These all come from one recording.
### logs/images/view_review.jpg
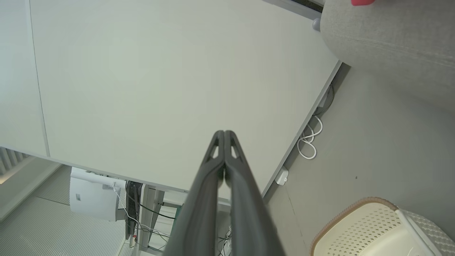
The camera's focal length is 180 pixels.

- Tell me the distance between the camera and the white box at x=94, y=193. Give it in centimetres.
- 126.6 cm
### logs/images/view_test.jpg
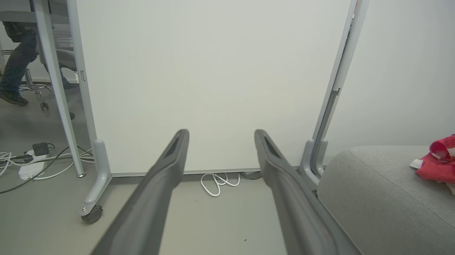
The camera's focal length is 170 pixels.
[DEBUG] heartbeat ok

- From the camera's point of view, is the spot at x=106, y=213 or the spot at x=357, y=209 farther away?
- The spot at x=106, y=213
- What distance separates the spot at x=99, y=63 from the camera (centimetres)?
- 58.8 cm
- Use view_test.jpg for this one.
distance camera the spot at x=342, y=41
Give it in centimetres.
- 70.4 cm
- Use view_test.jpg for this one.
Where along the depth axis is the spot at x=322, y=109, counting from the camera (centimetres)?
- 81.8 cm
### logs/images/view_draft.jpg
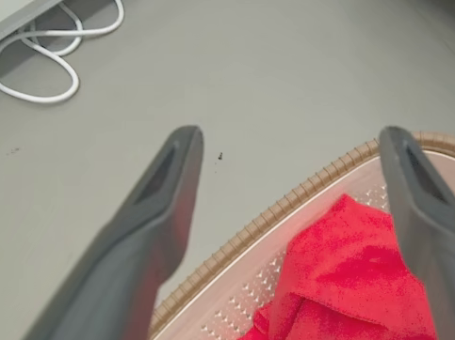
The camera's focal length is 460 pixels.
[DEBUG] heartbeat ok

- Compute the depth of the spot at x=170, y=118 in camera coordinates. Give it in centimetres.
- 55.7 cm
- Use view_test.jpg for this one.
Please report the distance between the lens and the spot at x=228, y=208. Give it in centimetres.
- 73.0 cm
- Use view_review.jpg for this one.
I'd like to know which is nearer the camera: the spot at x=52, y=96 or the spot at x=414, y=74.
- The spot at x=414, y=74
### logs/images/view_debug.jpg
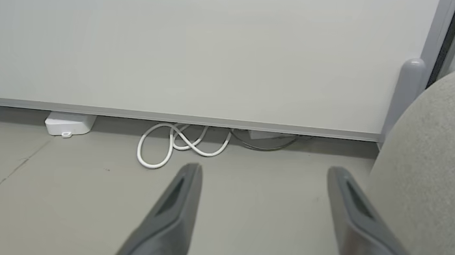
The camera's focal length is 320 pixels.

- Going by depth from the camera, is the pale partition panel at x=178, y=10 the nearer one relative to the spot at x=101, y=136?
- Yes
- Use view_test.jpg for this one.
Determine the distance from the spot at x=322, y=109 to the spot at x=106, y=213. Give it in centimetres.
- 102.8 cm
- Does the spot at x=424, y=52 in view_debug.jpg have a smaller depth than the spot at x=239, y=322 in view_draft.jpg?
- No
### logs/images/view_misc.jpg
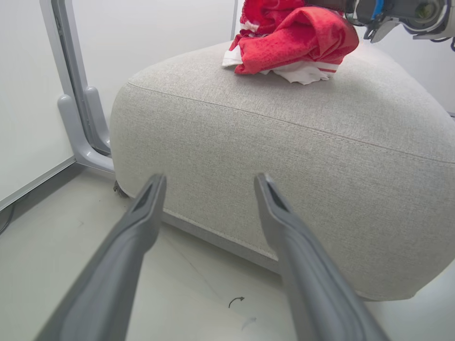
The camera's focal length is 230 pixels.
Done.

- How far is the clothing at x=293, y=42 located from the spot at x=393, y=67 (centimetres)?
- 32.9 cm
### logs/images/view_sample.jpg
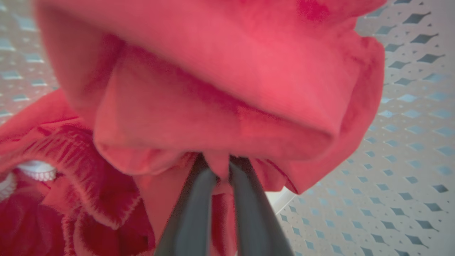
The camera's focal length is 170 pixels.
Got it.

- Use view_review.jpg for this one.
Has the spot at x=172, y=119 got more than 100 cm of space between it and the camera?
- No
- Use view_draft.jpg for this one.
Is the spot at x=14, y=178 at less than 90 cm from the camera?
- Yes
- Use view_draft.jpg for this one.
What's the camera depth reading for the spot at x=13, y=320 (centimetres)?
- 49.5 cm
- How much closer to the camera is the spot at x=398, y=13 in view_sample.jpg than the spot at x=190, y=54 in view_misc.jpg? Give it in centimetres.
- 36.0 cm
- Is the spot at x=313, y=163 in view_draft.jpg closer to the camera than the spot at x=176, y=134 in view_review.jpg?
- Yes
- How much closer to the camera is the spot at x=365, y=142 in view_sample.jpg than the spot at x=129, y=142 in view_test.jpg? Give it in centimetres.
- 57.0 cm
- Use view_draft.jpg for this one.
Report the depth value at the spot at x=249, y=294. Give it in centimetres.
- 35.0 cm
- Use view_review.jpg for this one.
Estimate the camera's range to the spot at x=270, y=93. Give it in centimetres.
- 73.3 cm
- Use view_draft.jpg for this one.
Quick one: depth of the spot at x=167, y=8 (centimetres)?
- 64.6 cm
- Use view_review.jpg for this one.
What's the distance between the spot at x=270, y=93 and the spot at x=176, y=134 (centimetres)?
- 46.9 cm
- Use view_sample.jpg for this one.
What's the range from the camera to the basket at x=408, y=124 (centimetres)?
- 11.6 cm
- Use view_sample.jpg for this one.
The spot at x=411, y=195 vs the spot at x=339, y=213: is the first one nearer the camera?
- Yes
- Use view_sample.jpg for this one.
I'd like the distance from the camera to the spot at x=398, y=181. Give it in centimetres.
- 12.3 cm
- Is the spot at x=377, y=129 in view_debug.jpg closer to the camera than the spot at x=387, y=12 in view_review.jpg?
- No
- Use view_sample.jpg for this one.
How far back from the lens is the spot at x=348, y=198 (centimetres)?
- 14.3 cm
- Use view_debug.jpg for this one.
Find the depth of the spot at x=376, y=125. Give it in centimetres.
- 61.7 cm
